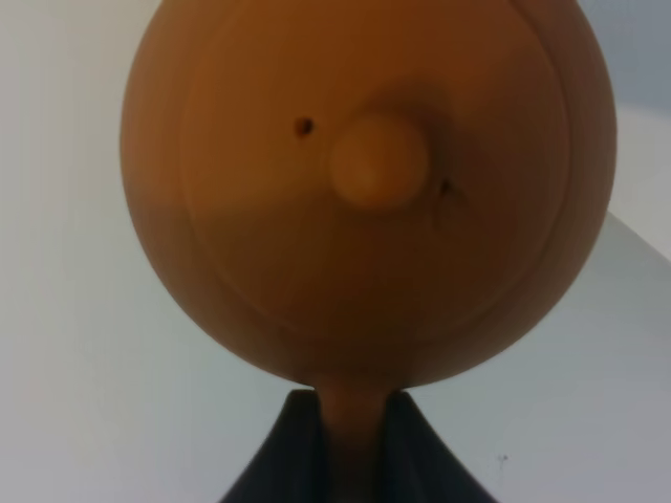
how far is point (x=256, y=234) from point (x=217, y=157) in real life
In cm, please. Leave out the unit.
1.3
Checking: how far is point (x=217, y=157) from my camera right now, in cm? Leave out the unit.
9.5
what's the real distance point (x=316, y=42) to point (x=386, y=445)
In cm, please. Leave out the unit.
6.3
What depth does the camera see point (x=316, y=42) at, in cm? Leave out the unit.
9.0
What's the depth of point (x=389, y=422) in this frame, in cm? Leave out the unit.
10.4
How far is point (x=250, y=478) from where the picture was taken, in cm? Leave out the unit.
8.8
